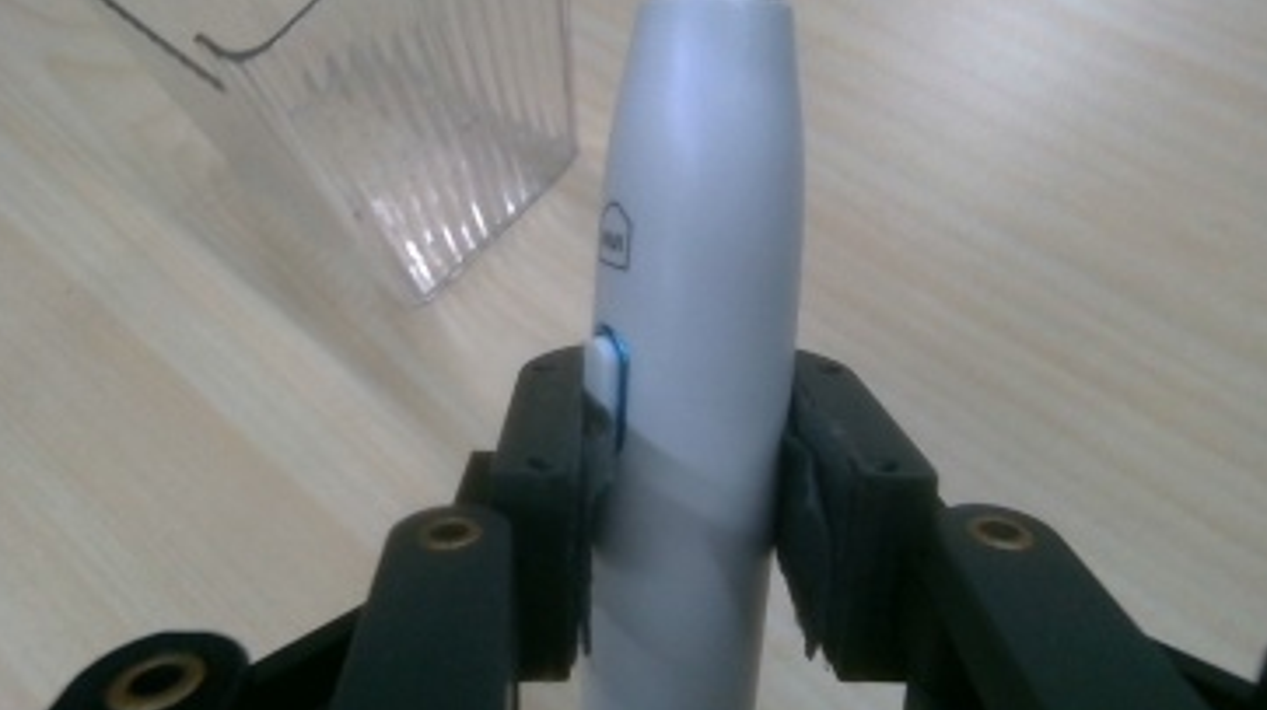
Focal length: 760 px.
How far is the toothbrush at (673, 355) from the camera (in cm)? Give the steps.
Actual span ≈ 2.3 cm
Edges: (589, 349), (791, 364)
Span in pixels = √((791 - 589)² + (364 - 349)²) = 203 px
Distance from the camera = focal length · actual span / span in pixels = 760 · 2.3 / 203 = 8.6 cm
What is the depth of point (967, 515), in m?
0.071
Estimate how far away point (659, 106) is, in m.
0.078
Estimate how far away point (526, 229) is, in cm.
24.3
